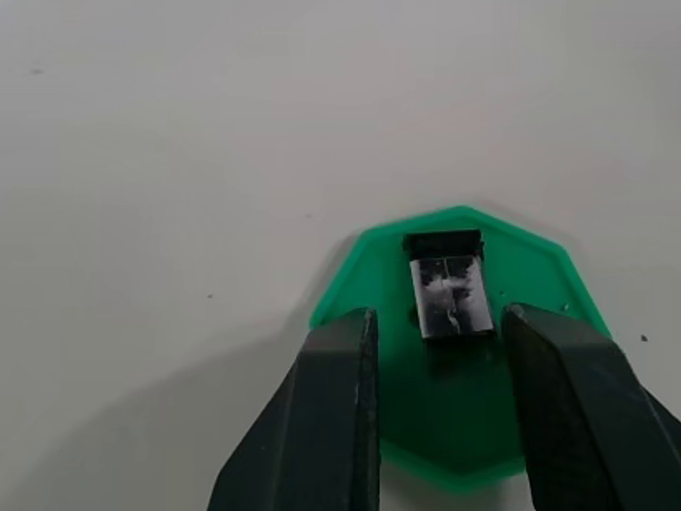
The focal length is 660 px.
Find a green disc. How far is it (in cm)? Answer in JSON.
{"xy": [457, 428], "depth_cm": 9.9}
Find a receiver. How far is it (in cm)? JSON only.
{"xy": [450, 288], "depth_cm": 10.7}
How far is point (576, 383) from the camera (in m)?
0.07
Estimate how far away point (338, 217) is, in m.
0.12
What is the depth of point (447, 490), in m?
0.10
